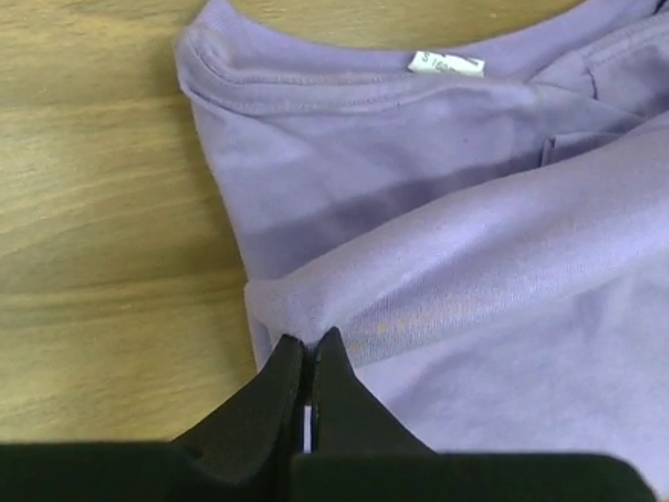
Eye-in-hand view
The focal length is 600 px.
The point at 617,353 appears at a camera distance of 23.0 cm.
The estimated depth of the point at 272,273 from the camera is 19.8 cm.
Along the camera's viewing axis, the point at 323,20 is 20.2 cm out.
The camera sees the point at 16,77 at a depth of 17.5 cm.
The point at 243,28 has a depth from the camera of 19.2 cm.
The point at 205,171 is at a depth of 19.8 cm.
From the lens, the point at 295,197 is about 20.0 cm away.
